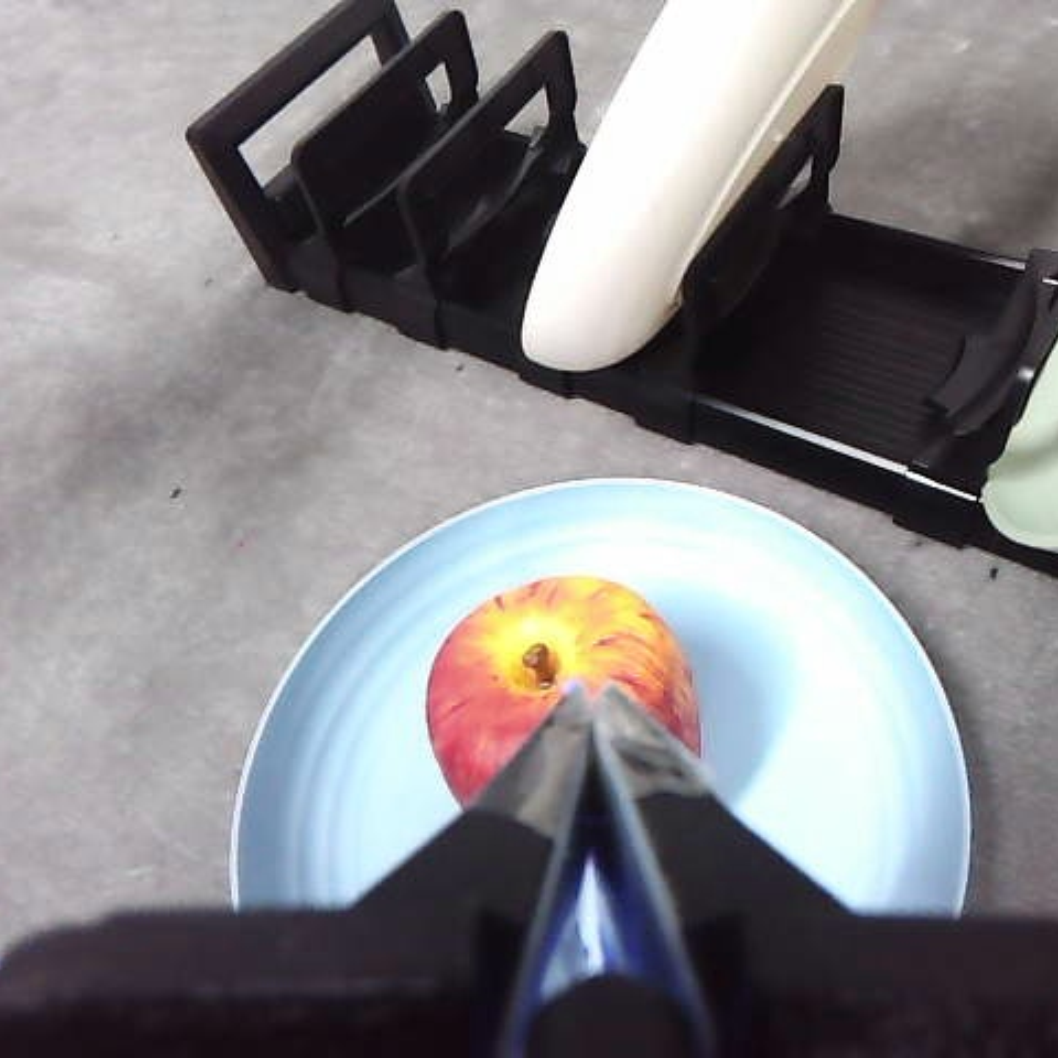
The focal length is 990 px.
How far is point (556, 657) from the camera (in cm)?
24.8
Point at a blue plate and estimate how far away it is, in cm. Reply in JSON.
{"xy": [832, 748], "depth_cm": 28.6}
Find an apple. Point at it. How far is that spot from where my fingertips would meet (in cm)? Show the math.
Where the fingertips would meet: pixel (591, 717), depth ≈ 13.4 cm
Apple: pixel (554, 633), depth ≈ 25.1 cm
Forward = object depth - fingertip depth = 25.1 - 13.4 = 11.7 cm
Right of the fingertips ≈ -1.0 cm
Down from the fingertips ≈ 0.1 cm
Straight-line distance = sqrt(forward^2 + right^2 + down^2) = sqrt(11.7^2 + (-1.0)^2 + 0.1^2) = 11.7 cm
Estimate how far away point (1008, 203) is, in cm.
40.3
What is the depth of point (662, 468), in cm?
35.9
